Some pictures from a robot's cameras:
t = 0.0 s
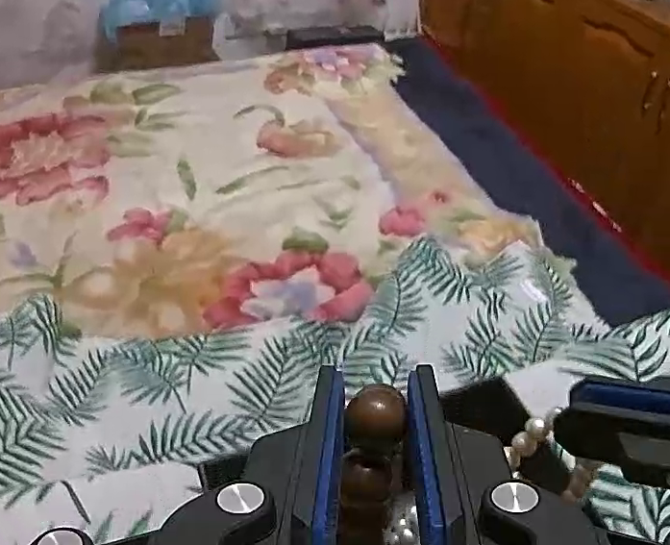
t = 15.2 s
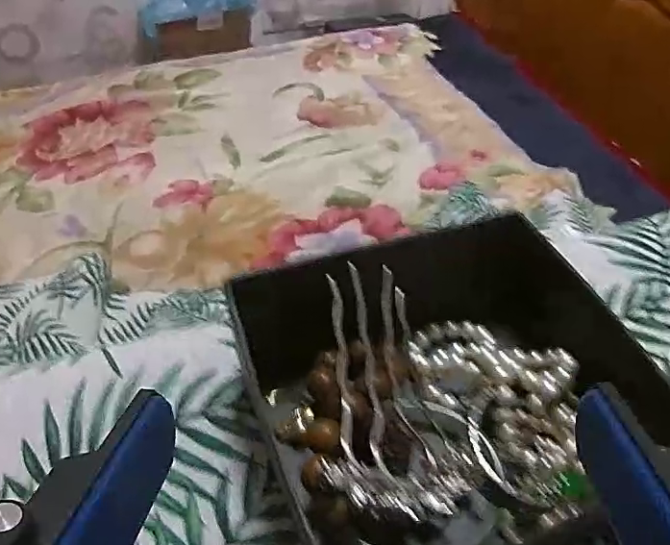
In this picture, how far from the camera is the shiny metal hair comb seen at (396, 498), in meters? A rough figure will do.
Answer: 0.18m
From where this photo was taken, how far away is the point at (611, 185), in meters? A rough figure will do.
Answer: 0.85m
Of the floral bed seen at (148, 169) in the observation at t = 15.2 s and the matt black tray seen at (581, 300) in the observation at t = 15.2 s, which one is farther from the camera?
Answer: the floral bed
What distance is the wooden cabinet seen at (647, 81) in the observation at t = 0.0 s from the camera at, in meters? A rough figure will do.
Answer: 1.25m
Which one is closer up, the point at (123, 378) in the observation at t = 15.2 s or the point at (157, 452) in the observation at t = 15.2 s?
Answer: the point at (157, 452) in the observation at t = 15.2 s
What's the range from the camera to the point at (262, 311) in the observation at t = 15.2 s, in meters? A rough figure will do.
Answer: 0.22m
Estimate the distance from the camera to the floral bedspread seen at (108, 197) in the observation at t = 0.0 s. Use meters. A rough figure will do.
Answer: 0.86m
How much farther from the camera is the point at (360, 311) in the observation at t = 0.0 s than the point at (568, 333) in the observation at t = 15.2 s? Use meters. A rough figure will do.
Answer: 0.45m
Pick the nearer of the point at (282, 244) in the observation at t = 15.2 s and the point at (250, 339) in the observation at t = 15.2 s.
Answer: the point at (250, 339) in the observation at t = 15.2 s
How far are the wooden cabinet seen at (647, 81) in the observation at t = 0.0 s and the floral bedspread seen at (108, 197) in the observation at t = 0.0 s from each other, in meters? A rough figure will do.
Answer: 1.23m
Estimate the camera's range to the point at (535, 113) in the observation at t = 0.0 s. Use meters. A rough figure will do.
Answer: 1.66m
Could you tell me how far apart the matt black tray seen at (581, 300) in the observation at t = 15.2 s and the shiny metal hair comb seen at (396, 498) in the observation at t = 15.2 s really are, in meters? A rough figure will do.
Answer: 0.10m
